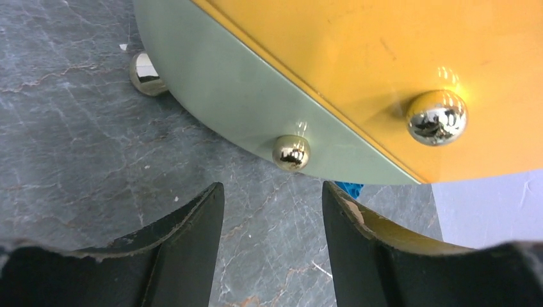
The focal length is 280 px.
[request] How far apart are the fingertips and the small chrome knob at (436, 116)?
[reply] 8.4 cm
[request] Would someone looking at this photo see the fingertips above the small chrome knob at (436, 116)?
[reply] no
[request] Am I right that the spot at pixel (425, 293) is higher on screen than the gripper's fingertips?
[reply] no
